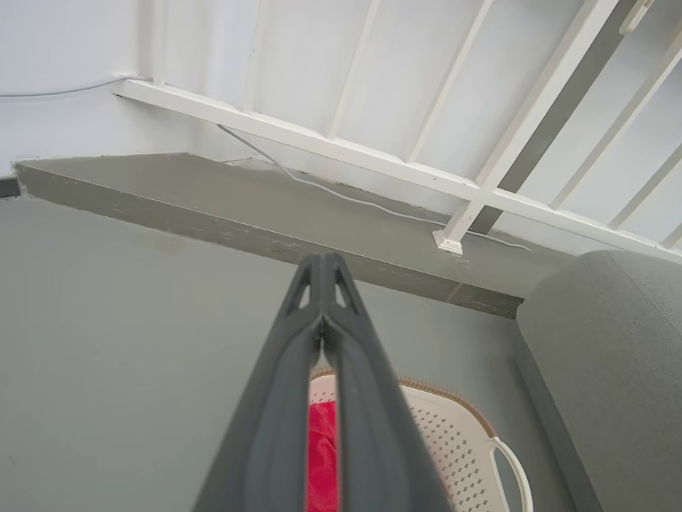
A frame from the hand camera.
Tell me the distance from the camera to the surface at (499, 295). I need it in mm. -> about 853 mm
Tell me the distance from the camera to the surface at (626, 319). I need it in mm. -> about 528 mm
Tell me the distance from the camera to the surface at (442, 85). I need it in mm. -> about 689 mm
